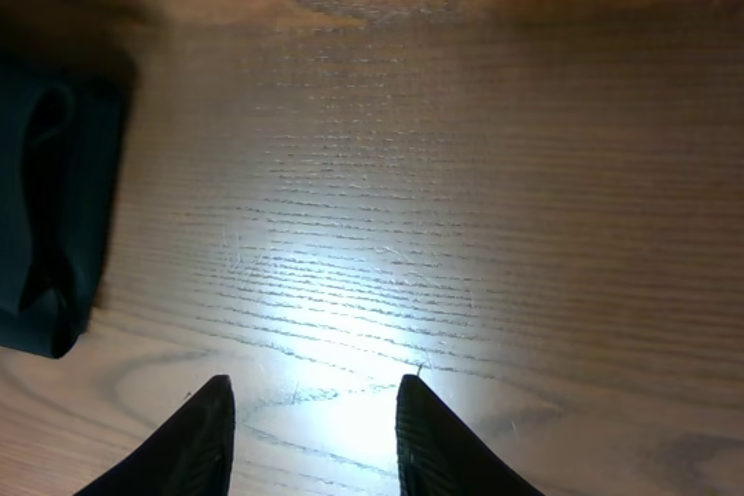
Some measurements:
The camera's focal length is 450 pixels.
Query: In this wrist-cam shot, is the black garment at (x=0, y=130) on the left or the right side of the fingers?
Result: left
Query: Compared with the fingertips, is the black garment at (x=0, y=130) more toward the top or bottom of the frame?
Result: top
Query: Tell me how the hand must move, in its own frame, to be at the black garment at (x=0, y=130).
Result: left by 14.2 cm, up by 3.6 cm, forward by 12.9 cm
